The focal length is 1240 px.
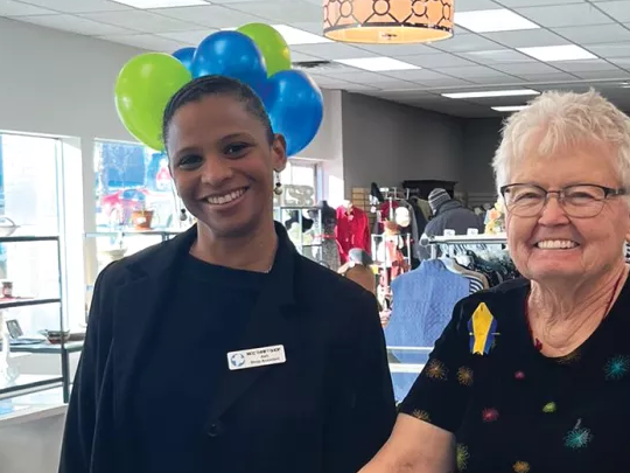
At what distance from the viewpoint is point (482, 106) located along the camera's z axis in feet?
57.1

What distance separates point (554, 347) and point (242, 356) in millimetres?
519

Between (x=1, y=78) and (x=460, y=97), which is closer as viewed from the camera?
(x=1, y=78)

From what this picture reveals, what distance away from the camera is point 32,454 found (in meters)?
3.84

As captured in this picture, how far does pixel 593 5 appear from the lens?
30.1 feet

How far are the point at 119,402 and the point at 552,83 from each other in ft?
43.1

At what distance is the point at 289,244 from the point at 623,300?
647mm

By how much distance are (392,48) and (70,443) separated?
31.2ft

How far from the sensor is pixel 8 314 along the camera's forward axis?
957cm

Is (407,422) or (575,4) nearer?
(407,422)

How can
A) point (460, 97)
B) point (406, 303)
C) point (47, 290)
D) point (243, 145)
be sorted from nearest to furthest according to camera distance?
point (243, 145) → point (406, 303) → point (47, 290) → point (460, 97)

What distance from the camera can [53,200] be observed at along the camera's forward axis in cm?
1086

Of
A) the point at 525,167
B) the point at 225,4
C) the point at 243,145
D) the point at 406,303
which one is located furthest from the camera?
the point at 225,4

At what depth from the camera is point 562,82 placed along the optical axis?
47.1ft

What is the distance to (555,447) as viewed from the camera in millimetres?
1669

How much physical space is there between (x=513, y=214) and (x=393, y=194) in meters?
13.3

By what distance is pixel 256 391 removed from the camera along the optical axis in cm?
198

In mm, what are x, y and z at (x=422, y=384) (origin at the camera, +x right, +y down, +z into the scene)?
(159, 219, 1811)

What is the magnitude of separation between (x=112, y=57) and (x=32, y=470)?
7.60 m

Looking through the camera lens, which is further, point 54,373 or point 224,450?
point 54,373

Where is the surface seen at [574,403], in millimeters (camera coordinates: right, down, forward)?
(360, 231, 1691)

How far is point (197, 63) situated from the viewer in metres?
2.91

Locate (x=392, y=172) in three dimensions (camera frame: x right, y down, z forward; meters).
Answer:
(1.04, -0.85, 16.65)
